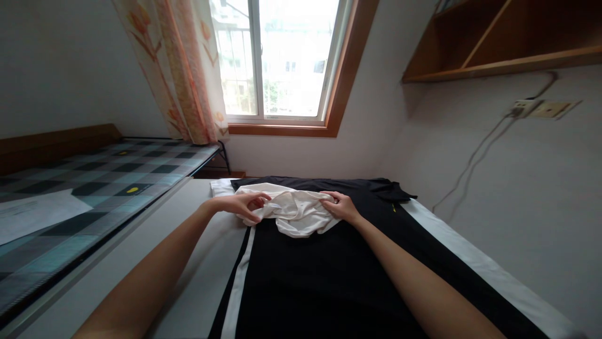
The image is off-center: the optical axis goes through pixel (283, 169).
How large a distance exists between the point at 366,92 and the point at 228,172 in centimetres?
135.2

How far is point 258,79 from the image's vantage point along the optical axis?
102.6 cm

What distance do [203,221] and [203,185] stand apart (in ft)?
0.979

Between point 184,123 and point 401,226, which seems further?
point 184,123

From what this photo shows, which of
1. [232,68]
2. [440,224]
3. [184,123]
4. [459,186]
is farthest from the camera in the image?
[232,68]

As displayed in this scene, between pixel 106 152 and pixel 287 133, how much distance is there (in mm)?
1302

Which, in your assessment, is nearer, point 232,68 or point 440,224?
point 440,224

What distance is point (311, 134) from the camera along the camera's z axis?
121.3 cm

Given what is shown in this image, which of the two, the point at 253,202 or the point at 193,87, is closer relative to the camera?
the point at 253,202

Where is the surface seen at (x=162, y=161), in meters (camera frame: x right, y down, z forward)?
(-0.738, -0.068, 0.910)

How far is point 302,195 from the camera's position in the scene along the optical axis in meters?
0.429

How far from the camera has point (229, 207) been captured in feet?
1.075

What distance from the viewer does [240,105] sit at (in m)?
6.966

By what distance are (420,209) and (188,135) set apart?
4.449 ft

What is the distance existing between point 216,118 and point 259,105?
1.150 ft

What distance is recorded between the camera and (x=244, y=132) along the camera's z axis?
1.227m

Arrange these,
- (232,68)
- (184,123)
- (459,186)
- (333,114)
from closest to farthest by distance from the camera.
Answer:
(459,186)
(184,123)
(333,114)
(232,68)

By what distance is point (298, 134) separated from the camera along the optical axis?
1.221 meters

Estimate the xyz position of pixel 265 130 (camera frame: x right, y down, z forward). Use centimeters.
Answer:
(-14.7, -42.3, 121.2)

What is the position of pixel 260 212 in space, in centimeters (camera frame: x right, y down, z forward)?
(-6.4, 15.6, 41.2)

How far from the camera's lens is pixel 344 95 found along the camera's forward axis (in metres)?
1.057

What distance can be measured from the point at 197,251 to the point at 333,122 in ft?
4.048

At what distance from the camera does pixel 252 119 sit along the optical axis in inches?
46.21
